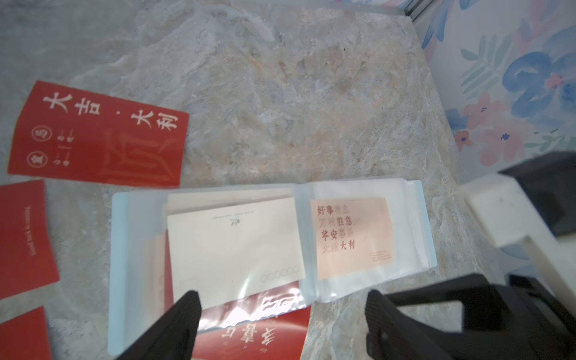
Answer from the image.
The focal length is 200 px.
Using depth, how far is the cream card seen at [352, 237] from point [63, 298]?
About 31.5 centimetres

Camera-to-whitish-backed card seen at [233, 249] range?
About 22.3 centimetres

Not the pixel distance, the real one: how far is the red card seen at [258, 337] from the whitish-backed card seen at [233, 249]?
About 10.3 centimetres

i need the depth for the cream card seen at [352, 237]
About 28.2 centimetres

